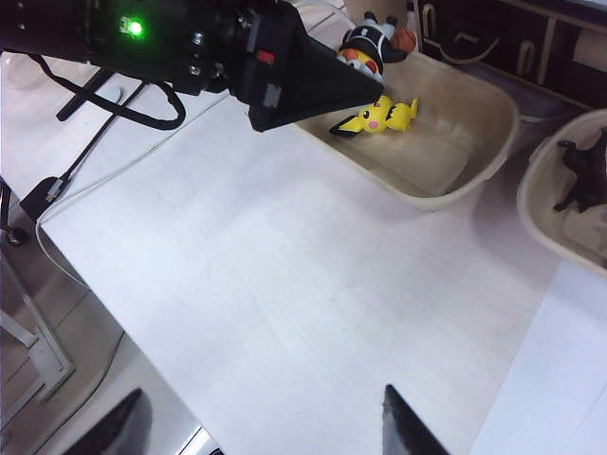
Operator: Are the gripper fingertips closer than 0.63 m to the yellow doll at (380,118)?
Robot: Yep.
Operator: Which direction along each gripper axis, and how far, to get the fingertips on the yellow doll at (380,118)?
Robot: Right 0.064 m, down 0.033 m, forward 0.305 m.
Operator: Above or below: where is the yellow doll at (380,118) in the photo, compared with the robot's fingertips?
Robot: Above.
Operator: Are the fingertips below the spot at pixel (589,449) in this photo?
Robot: Nope.
